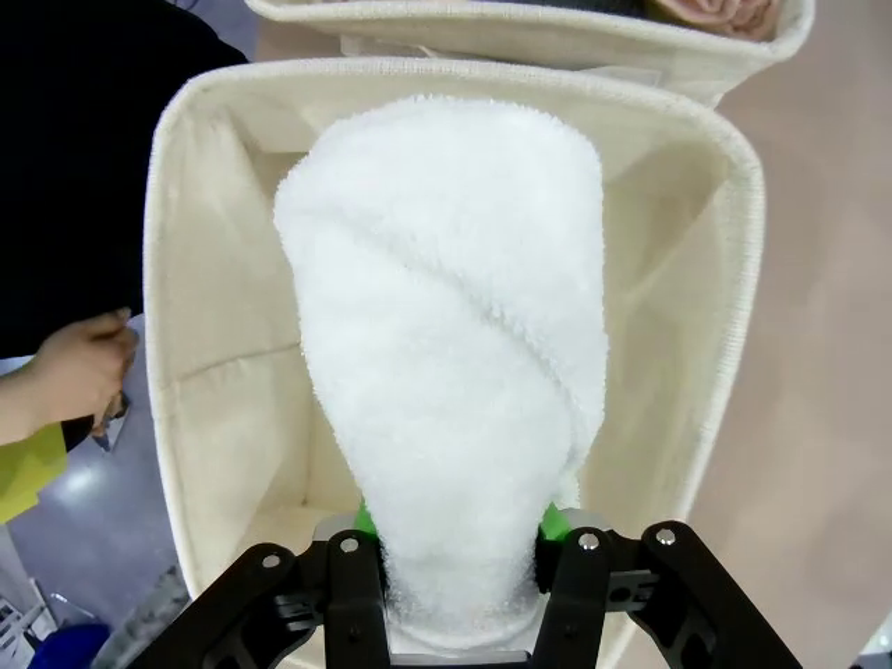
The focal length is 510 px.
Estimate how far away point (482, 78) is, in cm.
13.7
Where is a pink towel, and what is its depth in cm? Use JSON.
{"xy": [744, 20], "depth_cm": 14.1}
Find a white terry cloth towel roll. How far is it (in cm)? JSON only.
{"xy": [438, 219], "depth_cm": 8.4}
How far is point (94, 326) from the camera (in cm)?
36.6
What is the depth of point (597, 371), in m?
0.10
